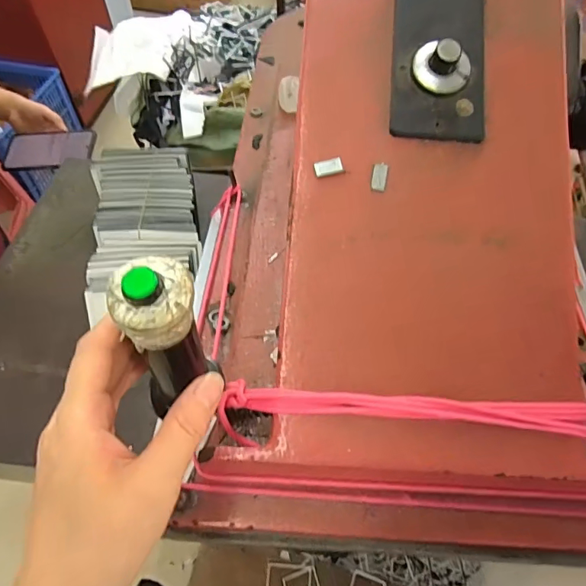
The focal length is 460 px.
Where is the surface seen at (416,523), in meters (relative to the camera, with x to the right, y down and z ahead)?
(0.088, 0.163, 0.333)

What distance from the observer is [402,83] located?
12.89 inches

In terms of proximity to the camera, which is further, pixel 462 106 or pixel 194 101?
pixel 194 101

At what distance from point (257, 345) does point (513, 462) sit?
0.659ft

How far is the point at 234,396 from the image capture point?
313 mm

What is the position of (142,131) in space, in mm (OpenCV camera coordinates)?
(-416, -449, 1267)

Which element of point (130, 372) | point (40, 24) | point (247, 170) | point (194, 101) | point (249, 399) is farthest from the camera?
point (40, 24)

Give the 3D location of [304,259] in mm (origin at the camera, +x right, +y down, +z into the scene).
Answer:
(9, -24, 322)

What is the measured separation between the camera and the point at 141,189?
1.800 feet

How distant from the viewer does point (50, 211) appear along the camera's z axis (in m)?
0.64

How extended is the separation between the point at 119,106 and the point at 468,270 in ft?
4.36

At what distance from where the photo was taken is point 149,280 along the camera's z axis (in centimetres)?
21.2

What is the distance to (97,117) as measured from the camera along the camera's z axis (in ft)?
6.61

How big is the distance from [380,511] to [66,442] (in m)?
0.22

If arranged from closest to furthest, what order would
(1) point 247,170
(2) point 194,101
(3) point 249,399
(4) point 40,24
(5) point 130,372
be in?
(5) point 130,372, (3) point 249,399, (1) point 247,170, (2) point 194,101, (4) point 40,24

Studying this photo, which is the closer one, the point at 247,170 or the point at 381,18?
the point at 381,18

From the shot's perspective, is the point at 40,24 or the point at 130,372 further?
the point at 40,24

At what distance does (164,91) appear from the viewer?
117.4 cm

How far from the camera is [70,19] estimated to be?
1817mm

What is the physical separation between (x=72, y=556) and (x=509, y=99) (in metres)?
0.38

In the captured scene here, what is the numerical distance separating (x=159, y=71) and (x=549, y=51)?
98.0cm

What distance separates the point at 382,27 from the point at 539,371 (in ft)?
0.91

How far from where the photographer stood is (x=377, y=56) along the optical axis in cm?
33.7
